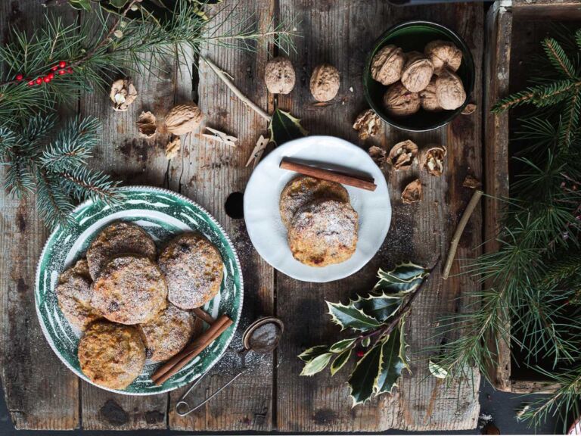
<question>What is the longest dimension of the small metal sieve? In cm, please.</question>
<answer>15.1 centimetres.</answer>
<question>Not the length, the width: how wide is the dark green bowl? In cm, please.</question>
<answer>11.6 centimetres.</answer>
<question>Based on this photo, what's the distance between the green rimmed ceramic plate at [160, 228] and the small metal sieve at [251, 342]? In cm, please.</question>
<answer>15.7 centimetres.</answer>
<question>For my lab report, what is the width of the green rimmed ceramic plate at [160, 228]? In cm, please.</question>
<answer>22.3 centimetres.</answer>
